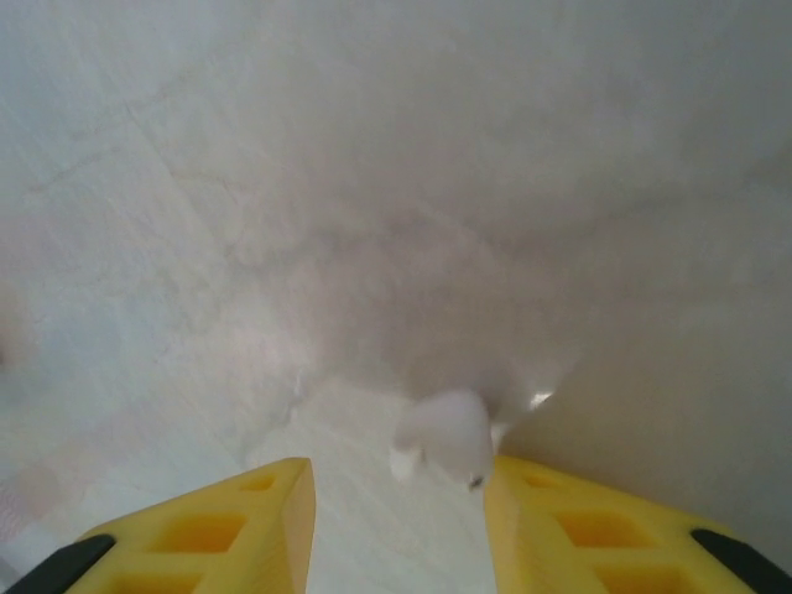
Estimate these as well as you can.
Operator: By how much should the gripper move forward to bring its tips level with the loose earbud seen at <443, 436>?
Robot: 0.5 cm.
Operator: to point at the loose earbud seen at <443, 436> how must the gripper move in left right and up down
Robot: Right by 0.9 cm, then up by 0.7 cm.
